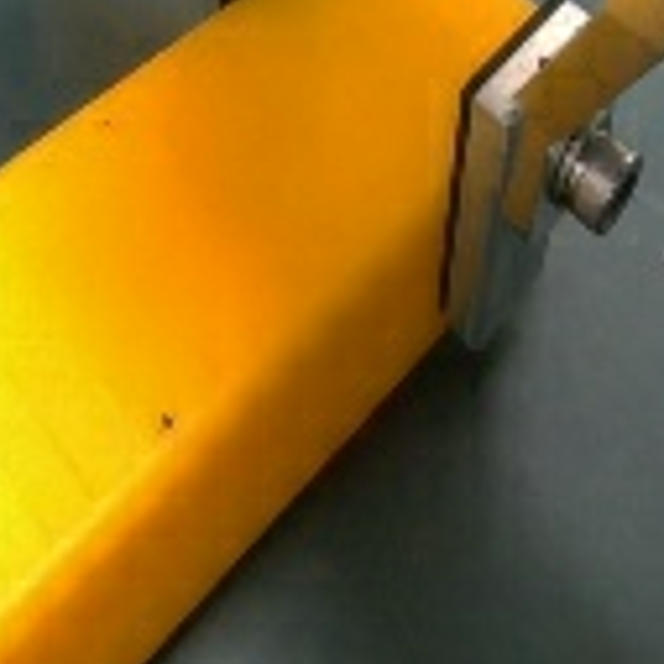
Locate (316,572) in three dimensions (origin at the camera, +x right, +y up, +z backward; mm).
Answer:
(-2, -28, -127)

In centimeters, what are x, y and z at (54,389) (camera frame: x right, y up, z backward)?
(-3.4, -0.5, -9.9)

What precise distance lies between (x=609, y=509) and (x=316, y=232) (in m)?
0.062

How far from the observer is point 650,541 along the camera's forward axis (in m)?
0.132

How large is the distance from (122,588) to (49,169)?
46mm

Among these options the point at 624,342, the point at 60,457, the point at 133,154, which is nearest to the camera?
the point at 60,457

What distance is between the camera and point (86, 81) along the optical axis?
17.6cm

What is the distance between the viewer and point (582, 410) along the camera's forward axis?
143mm

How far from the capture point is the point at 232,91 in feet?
0.402

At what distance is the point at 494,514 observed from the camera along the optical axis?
133 millimetres

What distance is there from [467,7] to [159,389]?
2.79 inches

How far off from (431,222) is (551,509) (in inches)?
1.73

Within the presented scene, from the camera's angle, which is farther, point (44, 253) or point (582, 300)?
point (582, 300)

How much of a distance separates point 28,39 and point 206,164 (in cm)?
8.8

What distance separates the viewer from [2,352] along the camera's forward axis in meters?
0.101

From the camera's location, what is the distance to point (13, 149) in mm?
165

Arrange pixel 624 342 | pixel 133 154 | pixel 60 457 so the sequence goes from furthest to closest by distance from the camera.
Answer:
pixel 624 342, pixel 133 154, pixel 60 457

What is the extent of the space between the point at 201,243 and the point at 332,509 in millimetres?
42

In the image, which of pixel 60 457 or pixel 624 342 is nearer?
pixel 60 457

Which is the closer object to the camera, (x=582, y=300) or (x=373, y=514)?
(x=373, y=514)

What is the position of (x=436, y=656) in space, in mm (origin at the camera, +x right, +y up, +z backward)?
(16, -36, -122)

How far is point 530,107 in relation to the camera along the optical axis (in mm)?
100

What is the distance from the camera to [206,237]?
4.32 inches
